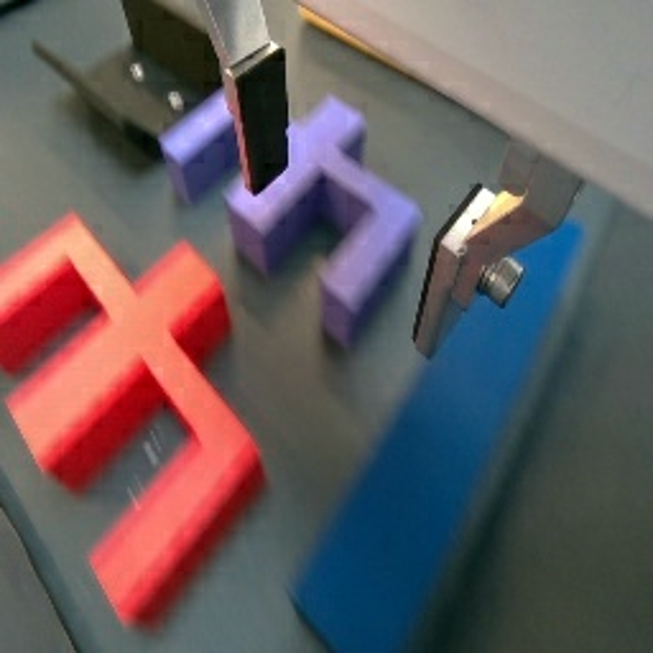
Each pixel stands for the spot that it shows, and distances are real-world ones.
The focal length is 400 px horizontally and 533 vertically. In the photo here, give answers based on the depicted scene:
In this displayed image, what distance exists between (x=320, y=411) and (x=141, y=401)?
3.50 inches

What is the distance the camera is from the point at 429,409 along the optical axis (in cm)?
16.6

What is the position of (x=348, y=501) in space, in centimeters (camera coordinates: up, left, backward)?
(-5.0, -1.1, -15.0)

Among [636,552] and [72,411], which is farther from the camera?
[72,411]

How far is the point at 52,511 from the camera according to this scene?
7.28 inches

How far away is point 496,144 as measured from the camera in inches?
11.78

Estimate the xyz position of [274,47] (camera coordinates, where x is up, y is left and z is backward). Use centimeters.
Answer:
(8.3, 1.8, -15.6)

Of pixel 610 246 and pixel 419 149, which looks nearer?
pixel 610 246

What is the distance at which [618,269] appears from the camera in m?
0.220

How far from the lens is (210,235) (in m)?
0.260

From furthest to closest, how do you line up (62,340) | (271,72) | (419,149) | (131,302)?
(419,149), (62,340), (131,302), (271,72)

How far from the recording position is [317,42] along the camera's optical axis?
368mm

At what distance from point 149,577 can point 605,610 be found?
0.155m

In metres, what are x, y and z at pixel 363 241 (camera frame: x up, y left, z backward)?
(0.035, -0.024, -0.217)

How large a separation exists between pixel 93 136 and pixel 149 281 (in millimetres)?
165

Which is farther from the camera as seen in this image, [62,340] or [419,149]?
[419,149]

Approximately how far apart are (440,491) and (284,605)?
7.5cm

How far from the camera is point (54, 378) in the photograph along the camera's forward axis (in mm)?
181

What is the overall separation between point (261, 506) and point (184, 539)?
0.042 metres

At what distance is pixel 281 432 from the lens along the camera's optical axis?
0.201 metres

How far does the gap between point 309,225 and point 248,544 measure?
0.492ft

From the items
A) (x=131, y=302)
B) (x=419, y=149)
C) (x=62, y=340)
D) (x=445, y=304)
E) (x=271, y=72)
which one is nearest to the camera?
(x=445, y=304)

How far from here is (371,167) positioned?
0.949 ft
